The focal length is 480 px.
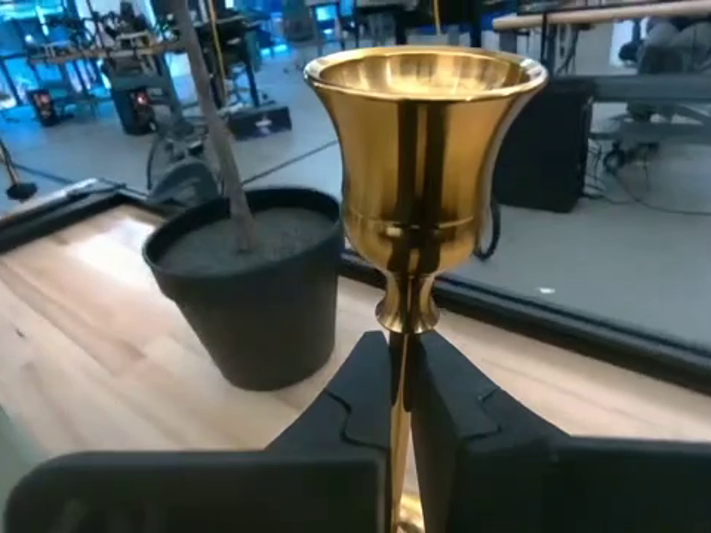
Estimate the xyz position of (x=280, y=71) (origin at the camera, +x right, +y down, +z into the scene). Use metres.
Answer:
(-0.831, -2.152, 5.297)

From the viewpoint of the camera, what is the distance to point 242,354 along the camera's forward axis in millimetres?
275

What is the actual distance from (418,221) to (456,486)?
0.04m

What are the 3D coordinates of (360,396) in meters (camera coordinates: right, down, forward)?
(0.001, 0.020, 0.073)

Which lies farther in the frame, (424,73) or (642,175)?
(642,175)

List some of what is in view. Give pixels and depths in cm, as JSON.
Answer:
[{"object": "cup", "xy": [424, 141], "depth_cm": 7.6}]

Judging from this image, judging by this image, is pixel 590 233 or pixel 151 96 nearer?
pixel 590 233

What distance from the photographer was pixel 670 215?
86.38 inches

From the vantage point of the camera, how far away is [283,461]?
0.113ft

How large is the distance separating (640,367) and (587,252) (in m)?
1.95

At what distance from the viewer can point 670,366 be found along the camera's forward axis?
0.858ft

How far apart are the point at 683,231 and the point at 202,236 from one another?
230.4cm

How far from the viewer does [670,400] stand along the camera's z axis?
0.820ft

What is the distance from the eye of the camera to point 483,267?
208.6cm

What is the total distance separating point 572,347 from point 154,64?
5.16m

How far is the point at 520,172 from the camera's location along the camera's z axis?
2458 mm

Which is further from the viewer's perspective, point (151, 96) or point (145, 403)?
point (151, 96)

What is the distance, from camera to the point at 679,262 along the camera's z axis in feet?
6.13
